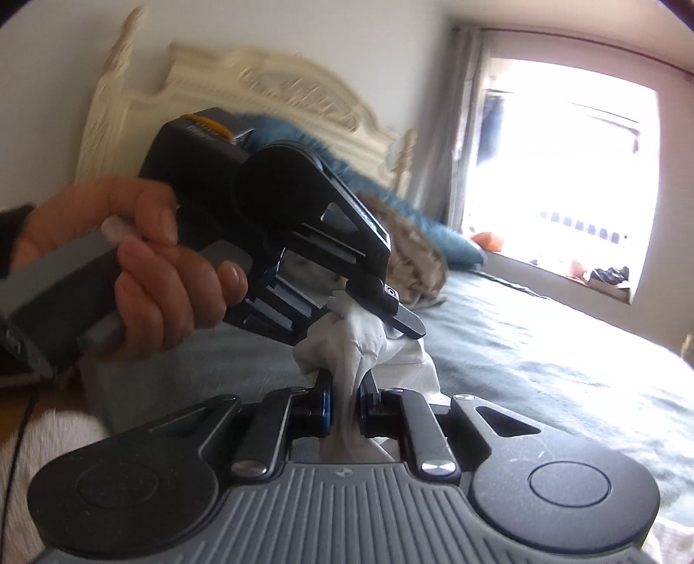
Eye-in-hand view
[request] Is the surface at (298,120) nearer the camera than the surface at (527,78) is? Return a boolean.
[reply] True
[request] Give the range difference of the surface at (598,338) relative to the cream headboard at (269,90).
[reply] -0.39m
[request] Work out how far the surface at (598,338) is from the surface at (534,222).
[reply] 2.11m
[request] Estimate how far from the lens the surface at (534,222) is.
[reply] 2.50m
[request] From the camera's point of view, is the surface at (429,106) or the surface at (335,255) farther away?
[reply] The surface at (429,106)
